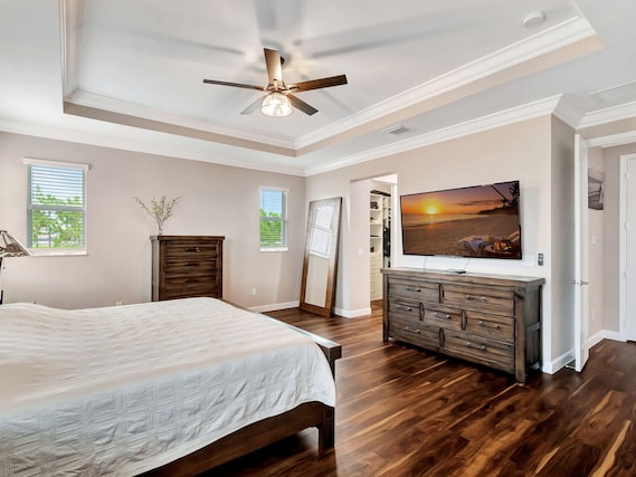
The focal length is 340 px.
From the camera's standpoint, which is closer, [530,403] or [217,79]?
[530,403]

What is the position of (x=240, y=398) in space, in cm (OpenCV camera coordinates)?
(-42, 86, 180)

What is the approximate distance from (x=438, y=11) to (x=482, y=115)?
1.62 m

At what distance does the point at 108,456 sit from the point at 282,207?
17.3 feet

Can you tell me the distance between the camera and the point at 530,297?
3.32 metres

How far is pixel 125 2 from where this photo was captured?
2.27 metres

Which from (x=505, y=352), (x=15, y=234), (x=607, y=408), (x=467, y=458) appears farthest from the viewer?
(x=15, y=234)

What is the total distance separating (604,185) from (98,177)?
693 centimetres

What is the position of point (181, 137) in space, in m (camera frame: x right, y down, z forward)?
(-1.87, -1.37, 4.50)

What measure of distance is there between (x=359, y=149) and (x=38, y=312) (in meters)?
4.23

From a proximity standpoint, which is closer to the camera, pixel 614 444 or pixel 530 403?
pixel 614 444

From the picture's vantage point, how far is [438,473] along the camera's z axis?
77.6 inches

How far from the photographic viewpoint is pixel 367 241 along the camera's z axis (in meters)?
6.09

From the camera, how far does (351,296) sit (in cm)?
579

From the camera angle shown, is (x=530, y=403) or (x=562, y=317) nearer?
(x=530, y=403)

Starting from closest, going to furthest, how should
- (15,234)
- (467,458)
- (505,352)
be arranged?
(467,458) → (505,352) → (15,234)

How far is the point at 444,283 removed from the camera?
3.81 meters

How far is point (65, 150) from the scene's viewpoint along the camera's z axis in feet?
14.0

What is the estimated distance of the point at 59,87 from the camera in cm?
304

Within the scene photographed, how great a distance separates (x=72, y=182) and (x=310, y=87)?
3607 mm

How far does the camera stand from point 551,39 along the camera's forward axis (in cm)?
270

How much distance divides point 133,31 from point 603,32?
340 centimetres

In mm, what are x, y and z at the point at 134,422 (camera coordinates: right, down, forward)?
(-828, 831, 1478)
